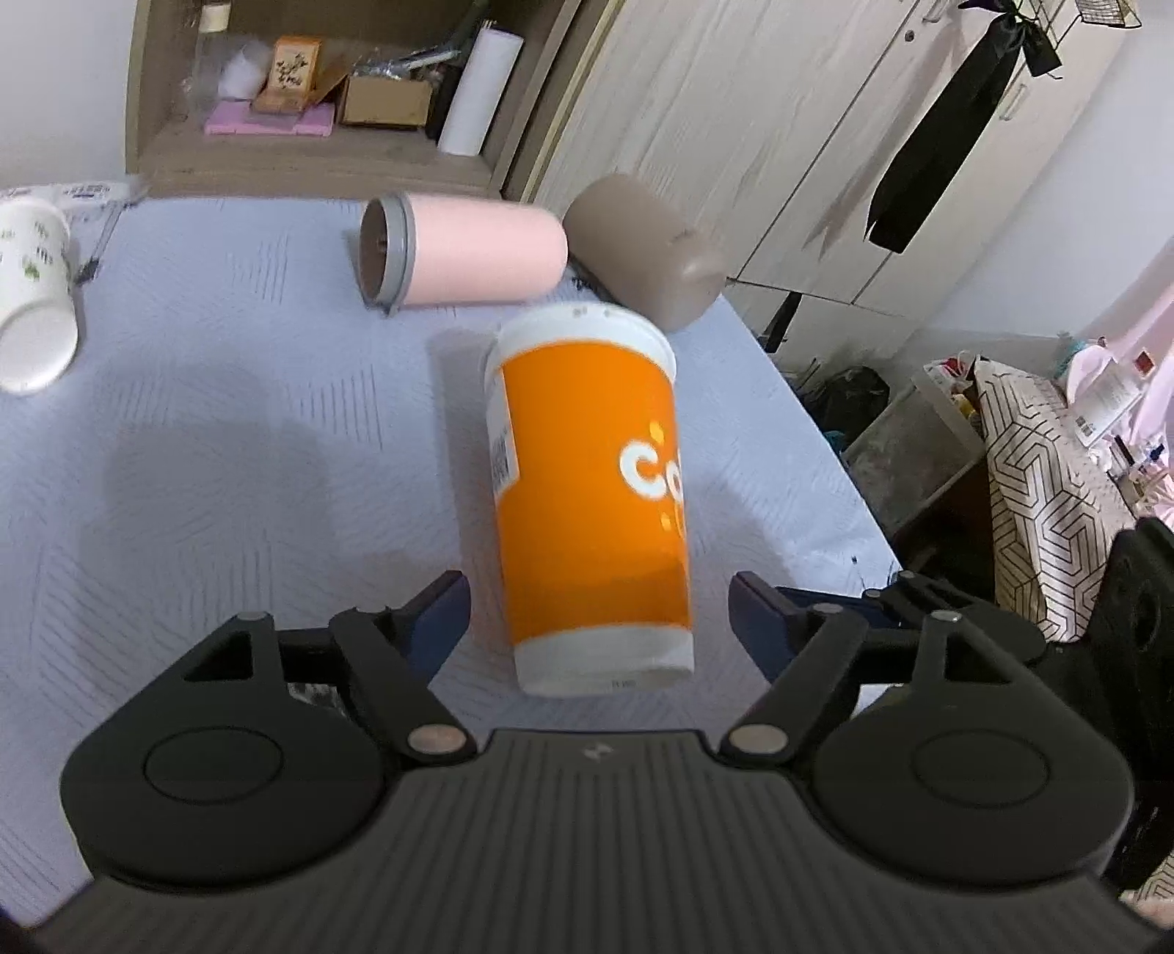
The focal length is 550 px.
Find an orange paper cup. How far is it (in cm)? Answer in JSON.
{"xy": [588, 498], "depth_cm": 17.3}
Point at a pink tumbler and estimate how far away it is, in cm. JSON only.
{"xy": [425, 249], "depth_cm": 25.0}
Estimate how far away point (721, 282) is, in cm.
35.8
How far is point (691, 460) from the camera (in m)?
0.31
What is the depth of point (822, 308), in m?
1.02
